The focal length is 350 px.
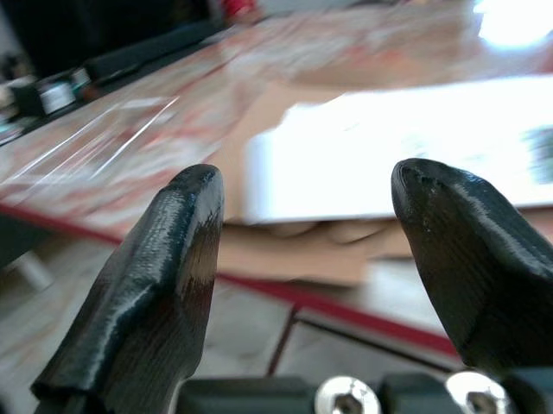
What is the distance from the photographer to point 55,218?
0.289 metres

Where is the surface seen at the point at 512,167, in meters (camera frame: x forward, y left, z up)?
(0.174, -0.118, 0.018)

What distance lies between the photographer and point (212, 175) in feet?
0.282

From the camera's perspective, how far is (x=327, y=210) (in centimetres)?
17.3

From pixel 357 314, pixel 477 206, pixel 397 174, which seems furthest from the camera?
pixel 357 314

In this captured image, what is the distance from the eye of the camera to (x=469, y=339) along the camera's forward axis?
67 millimetres

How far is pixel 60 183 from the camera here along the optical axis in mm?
346

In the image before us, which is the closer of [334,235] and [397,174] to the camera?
[397,174]

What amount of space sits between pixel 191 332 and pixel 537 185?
0.577ft

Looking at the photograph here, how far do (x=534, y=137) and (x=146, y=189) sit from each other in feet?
0.885

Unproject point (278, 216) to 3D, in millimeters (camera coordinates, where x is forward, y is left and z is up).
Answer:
(174, -1, -7)

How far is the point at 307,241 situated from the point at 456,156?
3.59 inches

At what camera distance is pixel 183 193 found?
0.233ft

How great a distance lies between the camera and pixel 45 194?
0.333m

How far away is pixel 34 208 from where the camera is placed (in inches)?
12.30

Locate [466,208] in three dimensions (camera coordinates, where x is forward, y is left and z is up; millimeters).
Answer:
(65, -36, -1)

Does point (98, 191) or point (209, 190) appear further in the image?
point (98, 191)

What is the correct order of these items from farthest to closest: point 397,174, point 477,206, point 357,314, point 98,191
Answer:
point 98,191
point 357,314
point 397,174
point 477,206

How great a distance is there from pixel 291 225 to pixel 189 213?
115mm

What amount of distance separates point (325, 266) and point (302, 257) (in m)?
0.012

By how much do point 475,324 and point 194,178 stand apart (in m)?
0.064

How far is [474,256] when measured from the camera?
63 mm

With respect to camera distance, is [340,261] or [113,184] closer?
[340,261]
